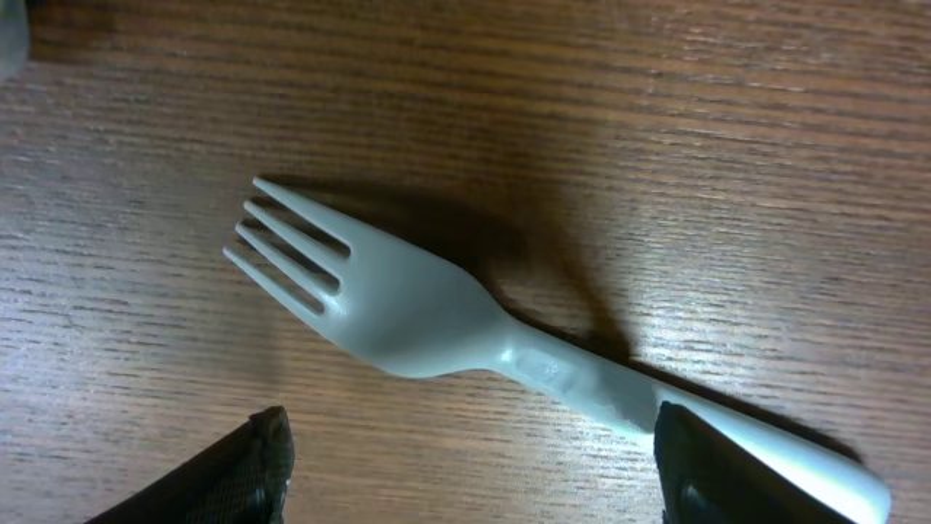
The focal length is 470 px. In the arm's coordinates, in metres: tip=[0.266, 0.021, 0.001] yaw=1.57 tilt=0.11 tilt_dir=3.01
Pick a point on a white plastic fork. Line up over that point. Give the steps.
White plastic fork: at (412, 315)
Spot straight below the gripper: (460, 395)
Offset right in the picture ≈ -0.009 m
Offset up in the picture ≈ 0.025 m
Picture right, in the arm's axes = (cos(yaw), sin(yaw)) = (cos(1.57), sin(1.57)) = (0.001, 1.000)
Picture up, in the arm's axes = (-sin(yaw), cos(yaw)) = (-1.000, 0.001)
Move = offset right × picture right + offset up × picture up = -0.009 × (0.001, 1.000) + 0.025 × (-1.000, 0.001) = (-0.025, -0.009) m
Goal = tip + move = (0.266, 0.021) + (-0.025, -0.009) = (0.241, 0.012) m
Length of the move = √((-0.025)² + (-0.009)²) = 0.027 m
Already lined up (within 0.02 m)? 0.027 ≥ 0.02, so no
